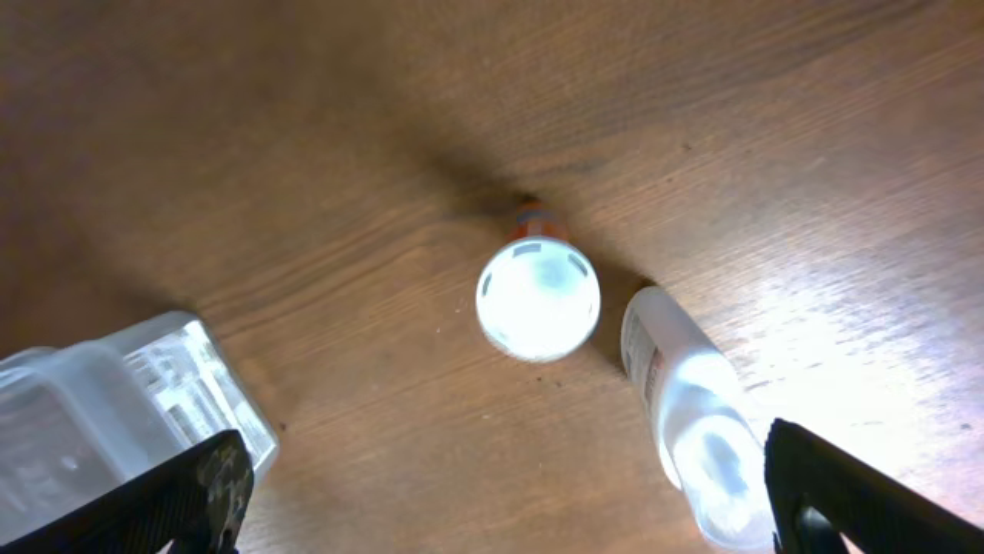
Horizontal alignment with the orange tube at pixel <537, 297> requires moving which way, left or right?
Right, judging by the image.
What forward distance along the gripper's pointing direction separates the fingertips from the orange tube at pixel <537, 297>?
About 2.0 inches along the axis.
